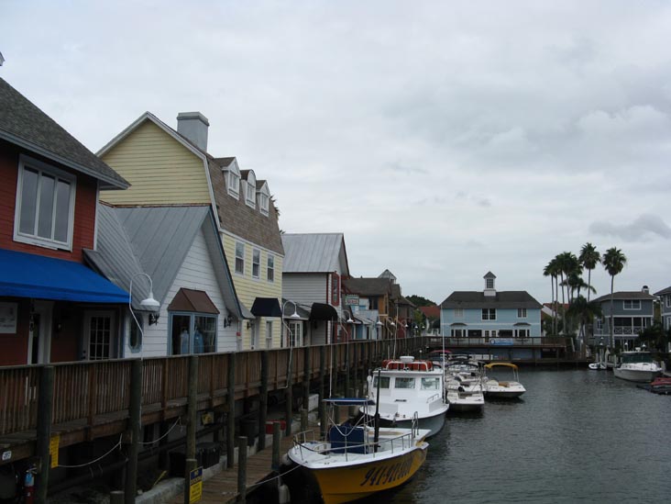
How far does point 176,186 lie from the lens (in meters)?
27.2

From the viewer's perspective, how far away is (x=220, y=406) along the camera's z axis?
17828 millimetres

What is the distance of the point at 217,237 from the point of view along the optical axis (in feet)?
73.8

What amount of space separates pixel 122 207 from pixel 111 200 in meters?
2.70

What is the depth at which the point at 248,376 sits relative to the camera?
64.7 feet

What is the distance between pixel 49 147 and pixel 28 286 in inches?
150

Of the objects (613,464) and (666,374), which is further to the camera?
(666,374)

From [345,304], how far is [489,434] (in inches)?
821

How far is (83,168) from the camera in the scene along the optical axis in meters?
16.5

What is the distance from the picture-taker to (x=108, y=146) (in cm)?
2773

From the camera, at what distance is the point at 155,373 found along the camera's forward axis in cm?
1417

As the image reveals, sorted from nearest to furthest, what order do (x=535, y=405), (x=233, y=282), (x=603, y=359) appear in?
(x=233, y=282) → (x=535, y=405) → (x=603, y=359)

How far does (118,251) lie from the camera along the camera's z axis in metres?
18.8

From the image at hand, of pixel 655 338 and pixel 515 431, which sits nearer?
pixel 515 431

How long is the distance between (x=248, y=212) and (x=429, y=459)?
13.9 meters

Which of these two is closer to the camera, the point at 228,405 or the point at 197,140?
the point at 228,405

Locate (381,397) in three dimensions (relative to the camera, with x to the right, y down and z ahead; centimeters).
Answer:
(215, 673, 2956)

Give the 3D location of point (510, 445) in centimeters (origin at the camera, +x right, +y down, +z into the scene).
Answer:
(773, 856, 2816)

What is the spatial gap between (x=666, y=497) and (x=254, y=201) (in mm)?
21274

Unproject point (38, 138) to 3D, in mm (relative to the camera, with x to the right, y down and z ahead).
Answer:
(-7079, -2714, 15180)

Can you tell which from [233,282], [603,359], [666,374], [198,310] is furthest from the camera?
[603,359]

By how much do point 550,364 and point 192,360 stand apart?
231 ft

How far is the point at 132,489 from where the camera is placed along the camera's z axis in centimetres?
1255
